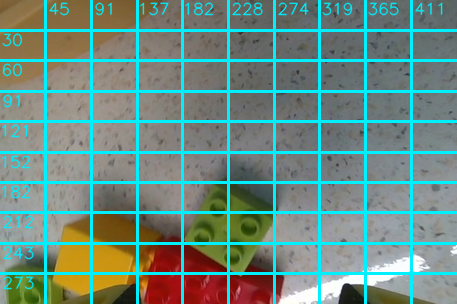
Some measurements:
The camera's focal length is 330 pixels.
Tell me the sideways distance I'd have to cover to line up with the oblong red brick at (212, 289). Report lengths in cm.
Left by 1.2 centimeters.
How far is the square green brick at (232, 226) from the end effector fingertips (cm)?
5.6 centimeters.
